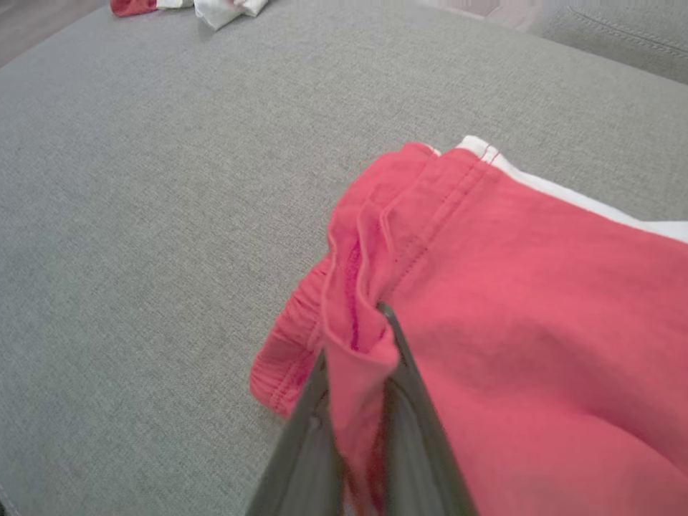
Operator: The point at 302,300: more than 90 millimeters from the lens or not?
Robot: yes
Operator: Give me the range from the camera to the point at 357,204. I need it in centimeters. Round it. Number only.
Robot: 14
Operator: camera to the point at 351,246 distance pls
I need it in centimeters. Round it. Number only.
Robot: 12
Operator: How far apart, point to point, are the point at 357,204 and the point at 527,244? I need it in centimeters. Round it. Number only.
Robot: 6
